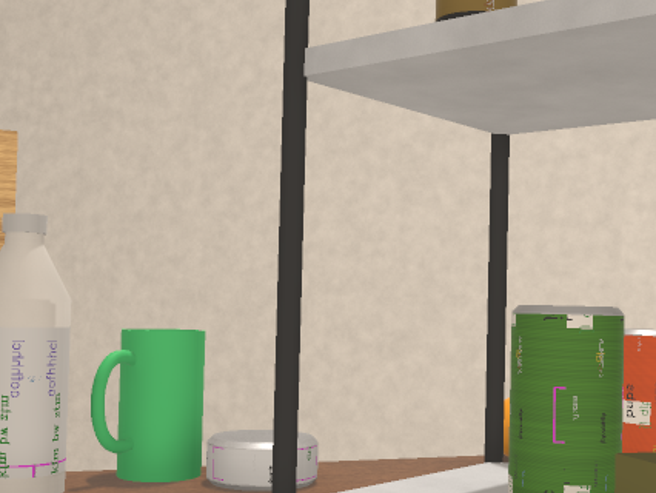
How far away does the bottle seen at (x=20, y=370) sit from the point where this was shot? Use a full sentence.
Measured from the camera, the bottle seen at (x=20, y=370) is 26.5 inches away.
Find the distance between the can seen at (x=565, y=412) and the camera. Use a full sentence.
The distance between the camera and the can seen at (x=565, y=412) comes out to 21.3 inches.
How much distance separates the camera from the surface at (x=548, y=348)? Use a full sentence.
From the lens, the surface at (x=548, y=348) is about 21.6 inches away.
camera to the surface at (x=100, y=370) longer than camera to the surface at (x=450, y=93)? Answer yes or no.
yes
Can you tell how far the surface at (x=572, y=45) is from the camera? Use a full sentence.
Seen from the camera, the surface at (x=572, y=45) lies at a depth of 19.9 inches.
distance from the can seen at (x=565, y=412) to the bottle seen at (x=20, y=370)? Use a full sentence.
The direct distance between the can seen at (x=565, y=412) and the bottle seen at (x=20, y=370) works out to 14.4 inches.
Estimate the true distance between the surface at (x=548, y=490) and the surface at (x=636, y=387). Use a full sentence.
A string stretched from the surface at (x=548, y=490) to the surface at (x=636, y=387) would measure 12.8 inches.
